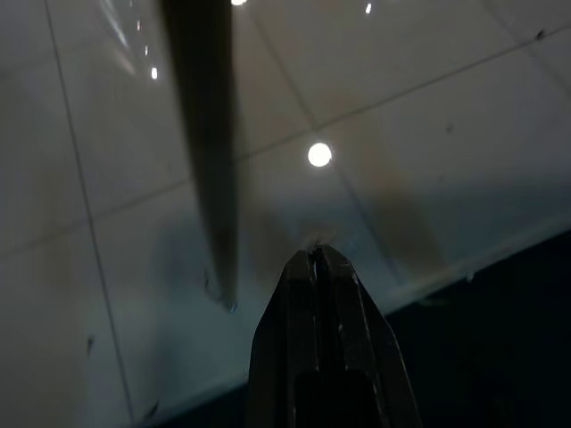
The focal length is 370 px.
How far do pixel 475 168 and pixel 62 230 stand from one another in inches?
39.33

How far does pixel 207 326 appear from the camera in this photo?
31.15 inches

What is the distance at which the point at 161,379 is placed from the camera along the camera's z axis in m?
0.76

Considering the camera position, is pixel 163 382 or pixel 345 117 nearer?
pixel 163 382

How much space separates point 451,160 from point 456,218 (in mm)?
147

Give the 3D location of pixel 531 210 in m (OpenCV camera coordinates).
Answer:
(0.551, -0.008, 0.847)

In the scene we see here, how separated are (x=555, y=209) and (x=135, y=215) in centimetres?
98.1

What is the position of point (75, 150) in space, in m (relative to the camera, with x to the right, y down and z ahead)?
(-0.566, -0.167, 0.955)

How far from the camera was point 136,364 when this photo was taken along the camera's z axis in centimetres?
77.4

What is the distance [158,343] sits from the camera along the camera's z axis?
78.4 cm

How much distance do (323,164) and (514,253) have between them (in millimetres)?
473

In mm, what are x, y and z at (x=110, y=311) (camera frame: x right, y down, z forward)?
(-401, 215, 808)

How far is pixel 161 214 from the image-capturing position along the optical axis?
0.87 metres

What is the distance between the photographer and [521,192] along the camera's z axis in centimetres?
86.1

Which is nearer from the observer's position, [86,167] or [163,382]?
[163,382]

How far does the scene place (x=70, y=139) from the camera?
970 mm

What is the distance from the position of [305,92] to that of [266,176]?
269 millimetres

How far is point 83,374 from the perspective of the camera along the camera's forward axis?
2.541 feet

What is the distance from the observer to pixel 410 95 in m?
0.96

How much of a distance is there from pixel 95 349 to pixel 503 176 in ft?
3.29
